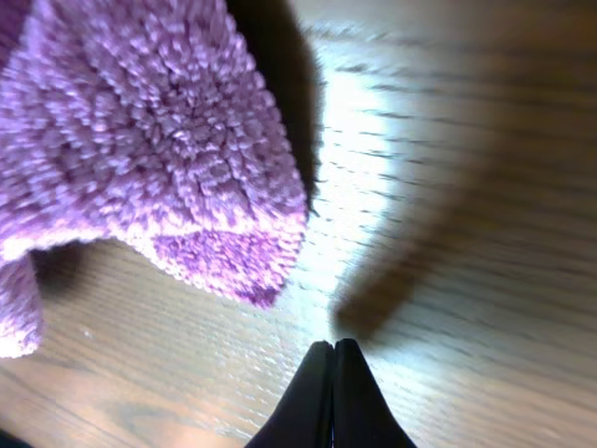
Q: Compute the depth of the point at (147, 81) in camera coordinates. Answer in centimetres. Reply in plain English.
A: 6.4 centimetres, roughly.
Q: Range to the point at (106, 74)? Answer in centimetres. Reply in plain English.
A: Estimated at 6.5 centimetres.
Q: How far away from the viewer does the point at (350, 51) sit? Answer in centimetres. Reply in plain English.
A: I'd estimate 5.8 centimetres.
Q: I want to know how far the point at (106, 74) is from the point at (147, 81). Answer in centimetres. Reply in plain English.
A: ~0.6 centimetres
